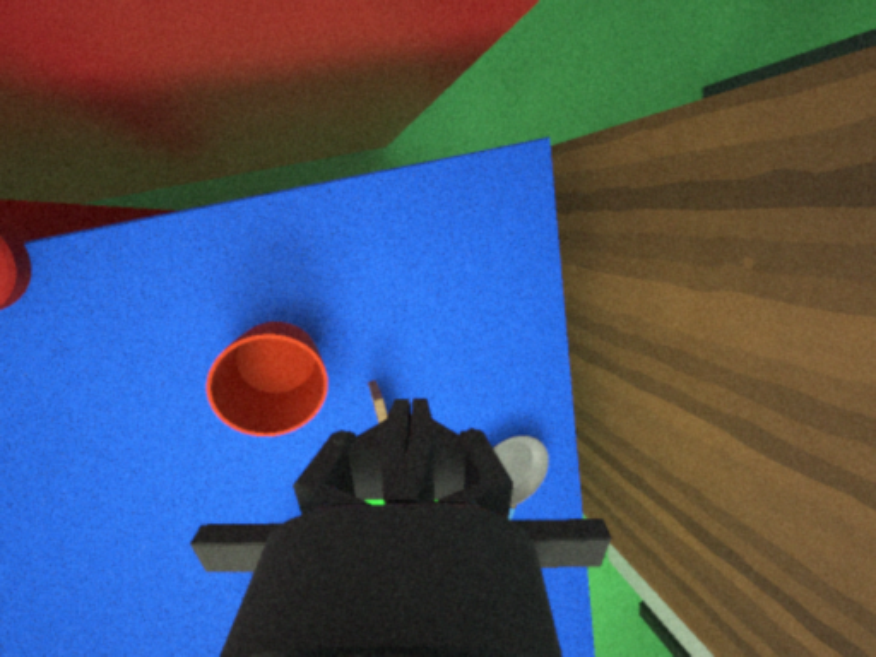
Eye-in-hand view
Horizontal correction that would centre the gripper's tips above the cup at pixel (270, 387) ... 9.7 cm
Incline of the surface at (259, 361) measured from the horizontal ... 0 degrees
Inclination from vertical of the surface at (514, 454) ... 90 degrees
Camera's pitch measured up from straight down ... 25 degrees
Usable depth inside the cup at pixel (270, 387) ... 6.6 cm
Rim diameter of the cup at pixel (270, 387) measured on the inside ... 8.7 cm
